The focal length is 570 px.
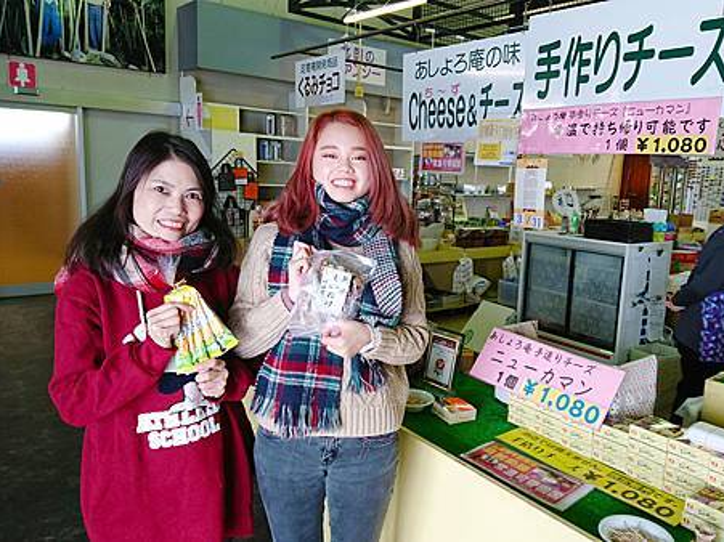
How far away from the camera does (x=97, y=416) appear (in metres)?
1.25

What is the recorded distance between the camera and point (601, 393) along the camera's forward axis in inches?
59.3

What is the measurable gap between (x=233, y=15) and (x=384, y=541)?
7507 mm

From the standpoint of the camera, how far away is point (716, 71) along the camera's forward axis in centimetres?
172

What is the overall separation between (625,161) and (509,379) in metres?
14.0

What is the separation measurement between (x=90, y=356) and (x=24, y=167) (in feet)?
23.2

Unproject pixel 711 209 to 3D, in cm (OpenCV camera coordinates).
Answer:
(770, -136, 1205)

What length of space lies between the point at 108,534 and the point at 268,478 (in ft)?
1.28

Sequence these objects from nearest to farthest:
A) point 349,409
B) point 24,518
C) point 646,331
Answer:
point 349,409 < point 24,518 < point 646,331

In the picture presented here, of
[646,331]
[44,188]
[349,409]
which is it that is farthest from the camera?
[44,188]

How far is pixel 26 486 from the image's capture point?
3.03m

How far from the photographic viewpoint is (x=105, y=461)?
1.33 metres

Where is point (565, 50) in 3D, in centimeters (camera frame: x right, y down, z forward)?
(79, -86, 216)

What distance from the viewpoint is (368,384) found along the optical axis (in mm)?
1285

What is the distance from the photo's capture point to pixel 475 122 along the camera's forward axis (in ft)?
9.22

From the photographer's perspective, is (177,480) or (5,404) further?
(5,404)

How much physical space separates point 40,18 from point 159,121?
5.71 feet

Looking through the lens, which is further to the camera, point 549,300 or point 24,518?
point 549,300

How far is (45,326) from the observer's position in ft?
19.7

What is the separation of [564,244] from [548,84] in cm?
172

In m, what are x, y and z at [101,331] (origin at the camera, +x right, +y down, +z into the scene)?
(-0.57, 0.13, 1.30)

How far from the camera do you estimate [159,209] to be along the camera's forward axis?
1.30 metres
